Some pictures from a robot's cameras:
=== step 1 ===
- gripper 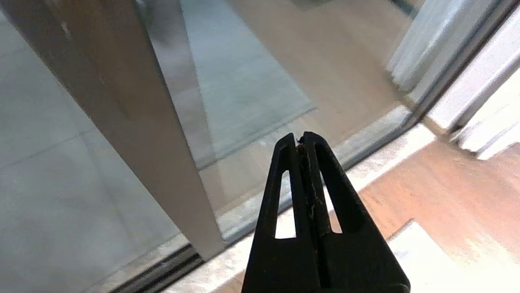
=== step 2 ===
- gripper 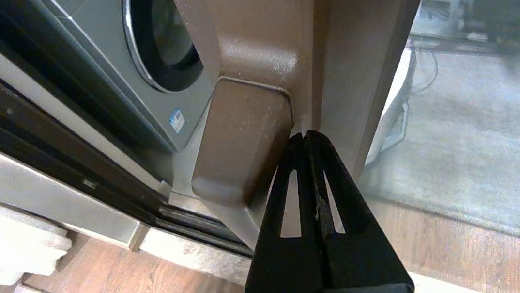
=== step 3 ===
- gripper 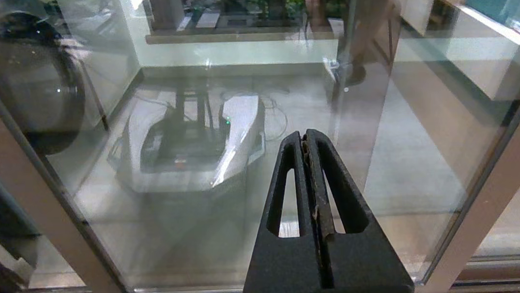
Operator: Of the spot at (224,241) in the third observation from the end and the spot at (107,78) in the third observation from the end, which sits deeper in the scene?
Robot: The spot at (224,241) in the third observation from the end
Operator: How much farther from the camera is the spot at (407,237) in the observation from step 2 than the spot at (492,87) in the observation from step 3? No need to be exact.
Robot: 530 millimetres
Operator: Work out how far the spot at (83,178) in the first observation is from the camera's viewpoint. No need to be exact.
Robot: 1272 millimetres
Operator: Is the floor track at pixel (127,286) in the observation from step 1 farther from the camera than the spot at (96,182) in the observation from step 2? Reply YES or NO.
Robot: YES
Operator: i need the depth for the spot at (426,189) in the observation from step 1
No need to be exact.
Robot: 1145 millimetres
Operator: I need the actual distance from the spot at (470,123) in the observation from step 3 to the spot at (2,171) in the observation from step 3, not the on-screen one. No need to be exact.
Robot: 900 millimetres
